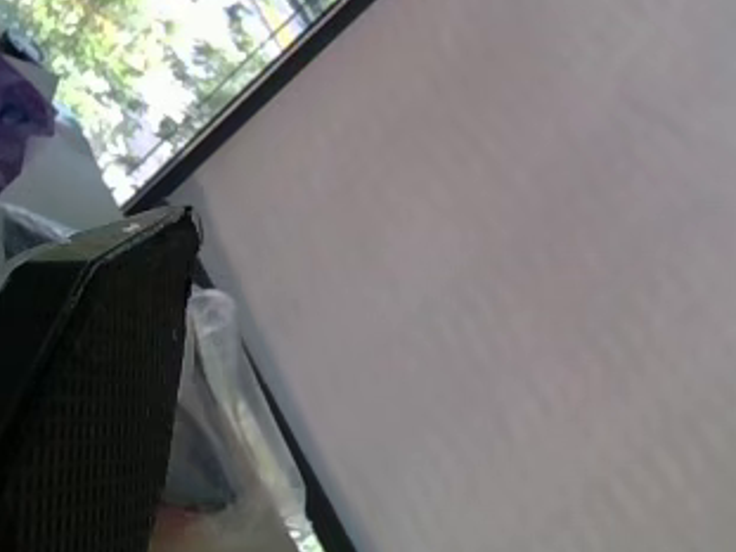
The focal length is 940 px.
Q1. Order the spot at pixel column 280, row 110 and the spot at pixel column 635, row 491 by distance to the camera: which is closest?
A1. the spot at pixel column 635, row 491

Q2. Camera distance of the spot at pixel column 450, row 366? Measure in cm.
A2. 89.2cm

Q3. How far is the spot at pixel column 315, row 169 located from the spot at pixel column 396, row 451? Measure in cm.
A3. 30.3cm

Q4. From this vantage point, how far off is the spot at pixel column 661, row 503? Measure in cm.
A4. 76.6cm

